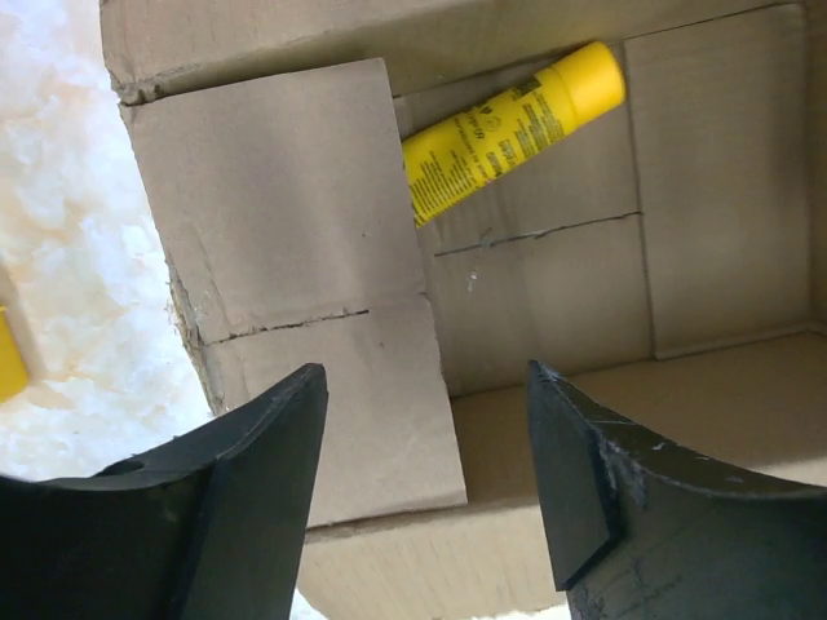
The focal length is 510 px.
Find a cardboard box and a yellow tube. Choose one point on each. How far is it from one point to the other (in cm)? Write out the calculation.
Cardboard box: pixel (648, 258), depth ~ 25.4 cm
Yellow tube: pixel (469, 149), depth ~ 22.1 cm
Offset across the image ~ 10.4 cm
Depth offset = 25.4 - 22.1 = 3.3 cm
Distance = sqrt(offset across the image**2 + depth offset**2) = sqrt(10.4**2 + 3.3**2) = 10.9 cm
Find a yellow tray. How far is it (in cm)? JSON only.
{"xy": [13, 368], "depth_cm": 27.6}
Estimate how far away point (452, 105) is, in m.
0.240
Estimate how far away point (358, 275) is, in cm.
16.1
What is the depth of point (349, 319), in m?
0.164
